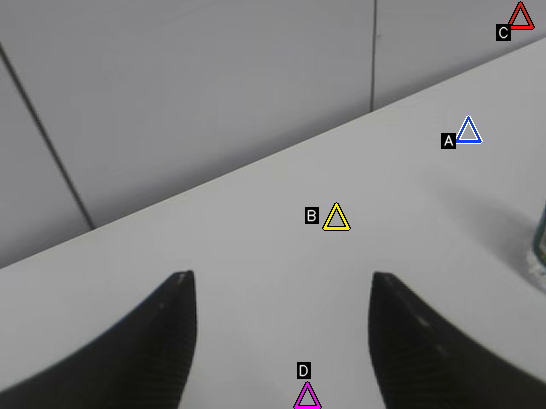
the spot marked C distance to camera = 643 mm
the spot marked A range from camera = 511 mm
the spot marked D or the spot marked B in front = The spot marked D
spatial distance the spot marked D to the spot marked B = 177 mm
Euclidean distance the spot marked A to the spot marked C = 272 mm
